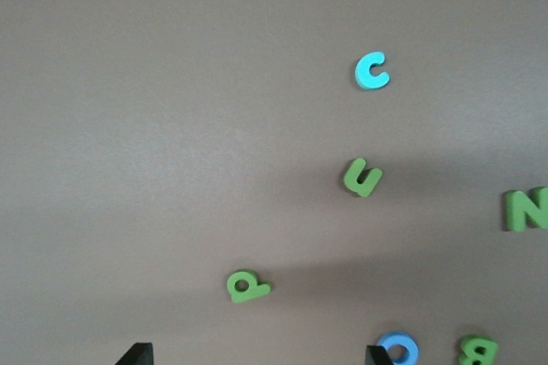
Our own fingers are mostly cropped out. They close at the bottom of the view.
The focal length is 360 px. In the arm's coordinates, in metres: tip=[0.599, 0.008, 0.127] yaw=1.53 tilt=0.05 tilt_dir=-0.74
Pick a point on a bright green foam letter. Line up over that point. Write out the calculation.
Bright green foam letter: at (360, 181)
Spot straight below the gripper: (275, 282)
Gap right in the image ≈ 0.069 m
Gap up in the image ≈ 0.082 m
Image right, in the arm's axes = (cos(yaw), sin(yaw)) = (cos(1.53), sin(1.53)) = (0.041, 0.999)
Image up, in the arm's axes = (-sin(yaw), cos(yaw)) = (-0.999, 0.041)
Move = gap right × image right + gap up × image up = 0.069 × (0.041, 0.999) + 0.082 × (-0.999, 0.041) = (-0.079, 0.072) m
Goal = tip + move = (0.599, 0.008) + (-0.079, 0.072) = (0.520, 0.080) m
Length of the move = √((-0.079)² + 0.072²) = 0.107 m
Already lined up (within 0.02 m)? 0.107 ≥ 0.02, so no
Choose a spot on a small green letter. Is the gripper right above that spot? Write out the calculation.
Small green letter: at (522, 209)
Spot straight below the gripper: (275, 282)
Gap right in the image ≈ 0.190 m
Gap up in the image ≈ 0.059 m
Image right, in the arm's axes = (cos(yaw), sin(yaw)) = (cos(1.53), sin(1.53)) = (0.041, 0.999)
Image up, in the arm's axes = (-sin(yaw), cos(yaw)) = (-0.999, 0.041)
Move = gap right × image right + gap up × image up = 0.190 × (0.041, 0.999) + 0.059 × (-0.999, 0.041) = (-0.051, 0.192) m
Goal = tip + move = (0.599, 0.008) + (-0.051, 0.192) = (0.548, 0.200) m
Length of the move = √((-0.051)² + 0.192²) = 0.199 m
Lined up (within 0.02 m)? 0.199 ≥ 0.02, so no
